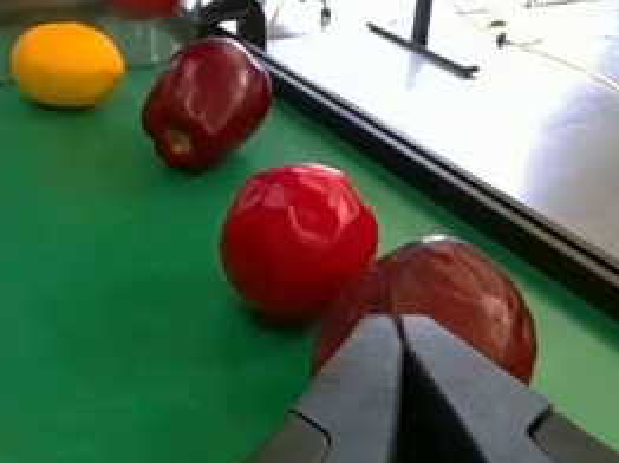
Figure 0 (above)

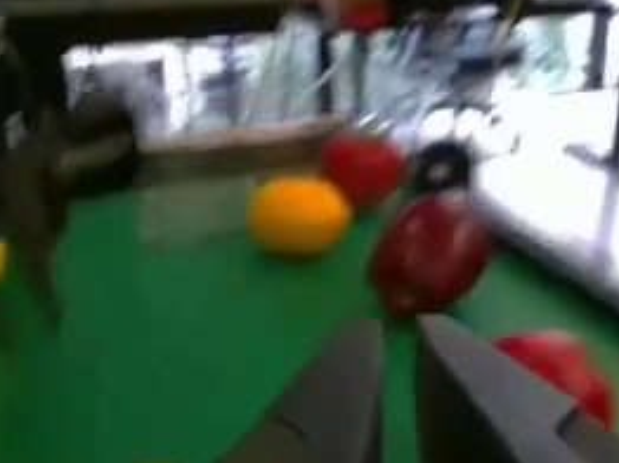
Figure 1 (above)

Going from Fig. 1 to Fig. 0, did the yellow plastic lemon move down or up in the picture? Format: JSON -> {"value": "up"}
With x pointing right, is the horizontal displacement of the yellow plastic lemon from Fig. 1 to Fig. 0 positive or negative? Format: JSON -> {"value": "negative"}
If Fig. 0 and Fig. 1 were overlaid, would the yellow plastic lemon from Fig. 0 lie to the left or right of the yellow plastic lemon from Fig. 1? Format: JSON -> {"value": "left"}
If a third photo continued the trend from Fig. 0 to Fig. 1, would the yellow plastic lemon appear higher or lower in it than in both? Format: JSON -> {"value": "lower"}
